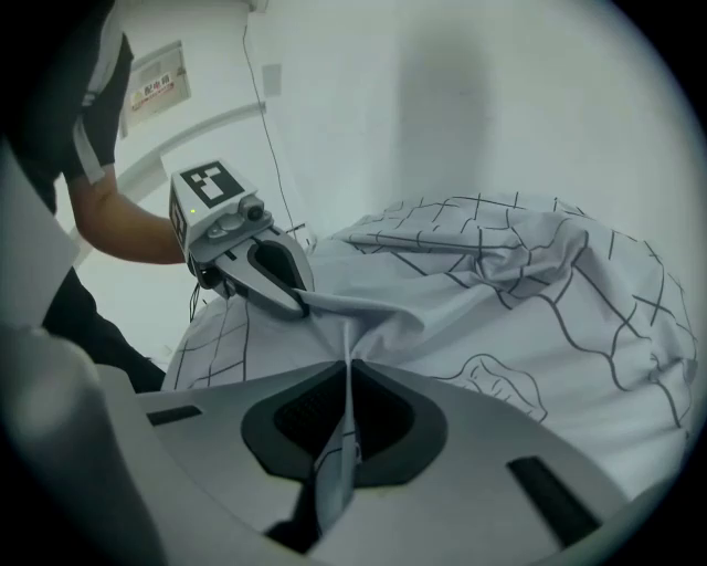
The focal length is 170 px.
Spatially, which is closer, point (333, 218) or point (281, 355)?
point (281, 355)

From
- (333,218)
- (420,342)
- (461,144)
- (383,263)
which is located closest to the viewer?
(420,342)

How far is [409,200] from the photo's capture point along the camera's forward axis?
0.409 metres

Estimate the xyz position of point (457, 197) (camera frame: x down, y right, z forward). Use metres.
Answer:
(-0.175, 0.216, 0.293)

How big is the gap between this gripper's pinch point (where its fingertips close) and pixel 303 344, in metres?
0.055

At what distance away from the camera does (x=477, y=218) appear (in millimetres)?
244

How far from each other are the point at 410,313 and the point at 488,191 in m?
0.329

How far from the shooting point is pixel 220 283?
0.561 ft

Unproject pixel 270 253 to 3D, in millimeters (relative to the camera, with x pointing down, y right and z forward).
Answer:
(-33, -100, 186)

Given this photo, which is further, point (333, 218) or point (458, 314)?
point (333, 218)

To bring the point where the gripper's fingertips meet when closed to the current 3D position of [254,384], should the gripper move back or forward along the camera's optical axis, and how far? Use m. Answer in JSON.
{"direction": "back", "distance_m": 0.042}

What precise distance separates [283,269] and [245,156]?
40.75 inches

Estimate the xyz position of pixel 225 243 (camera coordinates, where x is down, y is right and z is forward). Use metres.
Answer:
(-0.039, -0.132, 0.145)

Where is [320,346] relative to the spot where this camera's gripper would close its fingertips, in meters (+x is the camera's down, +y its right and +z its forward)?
(0.005, -0.022, 0.034)

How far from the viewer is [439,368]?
0.110m

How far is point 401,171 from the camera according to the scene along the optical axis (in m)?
0.398

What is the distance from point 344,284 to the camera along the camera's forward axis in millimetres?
191

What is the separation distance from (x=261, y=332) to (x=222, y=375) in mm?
67

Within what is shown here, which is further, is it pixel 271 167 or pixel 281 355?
pixel 271 167

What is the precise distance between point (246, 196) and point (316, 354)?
0.180 metres

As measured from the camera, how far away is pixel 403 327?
0.127 m

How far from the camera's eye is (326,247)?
310mm

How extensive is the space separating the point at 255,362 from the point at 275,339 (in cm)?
3.0

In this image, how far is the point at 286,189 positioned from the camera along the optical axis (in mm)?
926

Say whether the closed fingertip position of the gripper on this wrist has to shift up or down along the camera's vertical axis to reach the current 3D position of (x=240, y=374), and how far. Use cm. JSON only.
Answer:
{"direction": "down", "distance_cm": 4.0}

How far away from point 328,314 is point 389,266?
3.72 inches

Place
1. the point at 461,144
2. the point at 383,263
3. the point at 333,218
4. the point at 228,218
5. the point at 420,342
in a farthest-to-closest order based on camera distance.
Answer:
the point at 333,218
the point at 461,144
the point at 383,263
the point at 228,218
the point at 420,342
